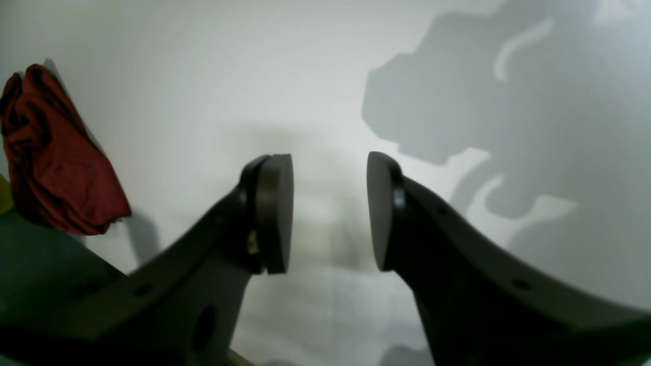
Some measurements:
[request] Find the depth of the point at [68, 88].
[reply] 0.307 metres
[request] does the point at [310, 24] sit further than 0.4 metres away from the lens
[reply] no
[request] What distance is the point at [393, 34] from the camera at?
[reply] 0.159 metres
